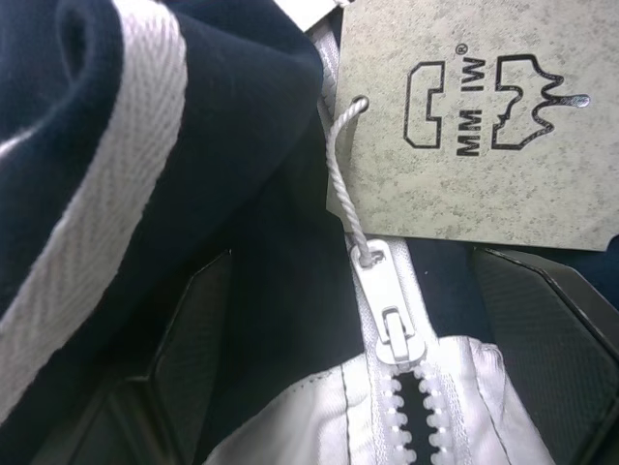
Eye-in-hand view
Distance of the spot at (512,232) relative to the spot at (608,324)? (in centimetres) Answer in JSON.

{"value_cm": 3.4}

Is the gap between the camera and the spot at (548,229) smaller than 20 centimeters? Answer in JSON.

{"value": true}

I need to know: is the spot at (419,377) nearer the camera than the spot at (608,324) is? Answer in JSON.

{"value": false}

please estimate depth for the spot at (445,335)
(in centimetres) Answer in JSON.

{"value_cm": 9.4}

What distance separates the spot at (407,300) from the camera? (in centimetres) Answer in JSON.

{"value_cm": 9.7}

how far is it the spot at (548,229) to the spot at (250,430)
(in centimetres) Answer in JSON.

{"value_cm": 8.8}

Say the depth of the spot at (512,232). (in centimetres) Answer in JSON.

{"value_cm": 9.2}

